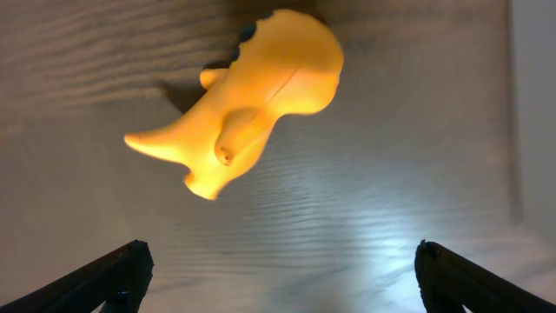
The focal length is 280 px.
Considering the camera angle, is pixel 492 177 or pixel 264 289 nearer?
pixel 492 177

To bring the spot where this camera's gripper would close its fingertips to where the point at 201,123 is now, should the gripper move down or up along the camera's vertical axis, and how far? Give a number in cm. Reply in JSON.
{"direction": "up", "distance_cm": 5.6}

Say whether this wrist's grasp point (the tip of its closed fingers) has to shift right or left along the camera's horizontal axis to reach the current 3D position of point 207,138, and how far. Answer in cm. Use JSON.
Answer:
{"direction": "left", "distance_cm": 4.6}

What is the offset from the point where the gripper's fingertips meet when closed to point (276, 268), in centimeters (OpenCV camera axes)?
(-0.2, 7.1, 17.0)

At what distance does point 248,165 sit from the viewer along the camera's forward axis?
0.657ft

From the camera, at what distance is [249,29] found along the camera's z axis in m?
0.171

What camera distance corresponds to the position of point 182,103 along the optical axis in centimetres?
23.9

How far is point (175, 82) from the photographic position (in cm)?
23.5

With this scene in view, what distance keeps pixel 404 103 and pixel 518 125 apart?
0.084 meters

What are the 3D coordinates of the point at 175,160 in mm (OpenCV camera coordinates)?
(-71, 2, 192)

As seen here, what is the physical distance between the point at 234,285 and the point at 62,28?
277mm

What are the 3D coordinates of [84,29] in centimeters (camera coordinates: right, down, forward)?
(-16.5, -10.8, 23.5)

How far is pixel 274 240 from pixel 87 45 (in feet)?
0.770

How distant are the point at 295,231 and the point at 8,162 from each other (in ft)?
0.962

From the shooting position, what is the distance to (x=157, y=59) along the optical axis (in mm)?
233

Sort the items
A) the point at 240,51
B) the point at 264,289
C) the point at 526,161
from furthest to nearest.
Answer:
the point at 264,289 > the point at 526,161 > the point at 240,51

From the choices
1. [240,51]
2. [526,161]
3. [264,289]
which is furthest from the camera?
[264,289]

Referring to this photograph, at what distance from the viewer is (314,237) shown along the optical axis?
0.827 feet

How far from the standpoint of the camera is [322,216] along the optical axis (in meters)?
0.246

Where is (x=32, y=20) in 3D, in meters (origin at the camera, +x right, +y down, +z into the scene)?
(-0.213, -0.117, 0.240)

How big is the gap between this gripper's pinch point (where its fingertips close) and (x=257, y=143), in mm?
97

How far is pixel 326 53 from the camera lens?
0.548 ft

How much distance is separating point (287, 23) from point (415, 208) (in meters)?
0.176

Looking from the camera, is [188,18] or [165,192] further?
[165,192]

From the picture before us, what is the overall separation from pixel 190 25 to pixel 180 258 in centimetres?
21.4

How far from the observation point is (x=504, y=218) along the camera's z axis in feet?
0.737
